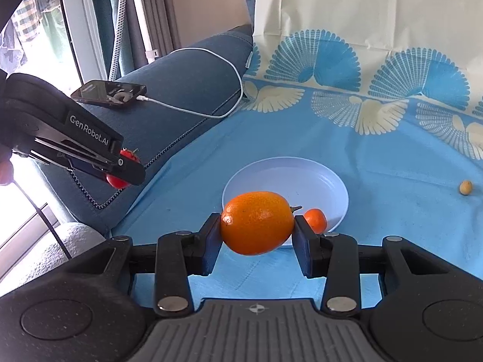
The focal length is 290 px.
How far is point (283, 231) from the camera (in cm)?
12.0
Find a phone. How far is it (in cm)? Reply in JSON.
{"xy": [104, 93], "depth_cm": 46.6}
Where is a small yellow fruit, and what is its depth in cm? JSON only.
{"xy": [465, 188], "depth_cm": 40.2}
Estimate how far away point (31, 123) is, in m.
0.11
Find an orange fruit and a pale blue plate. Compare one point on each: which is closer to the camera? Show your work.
Orange fruit: at (257, 221), depth ≈ 11.7 cm
Pale blue plate: at (306, 183), depth ≈ 47.3 cm
Compare the depths: 11.7 < 47.3
Answer: orange fruit
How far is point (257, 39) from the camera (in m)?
0.75
